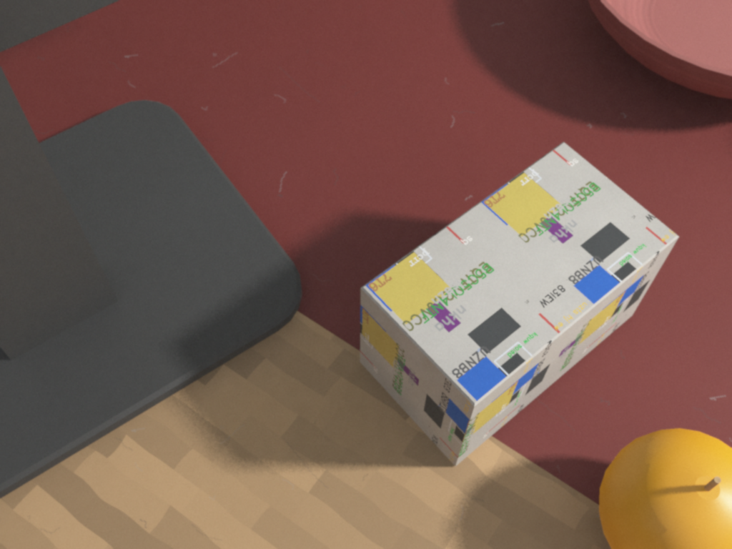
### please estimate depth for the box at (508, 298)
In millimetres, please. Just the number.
342

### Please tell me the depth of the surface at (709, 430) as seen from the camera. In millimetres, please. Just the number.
391

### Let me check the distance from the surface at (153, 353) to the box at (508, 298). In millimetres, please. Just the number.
169

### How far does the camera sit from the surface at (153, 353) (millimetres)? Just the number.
397

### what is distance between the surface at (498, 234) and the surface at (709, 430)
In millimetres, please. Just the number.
140

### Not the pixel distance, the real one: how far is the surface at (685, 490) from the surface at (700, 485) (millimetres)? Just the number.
6

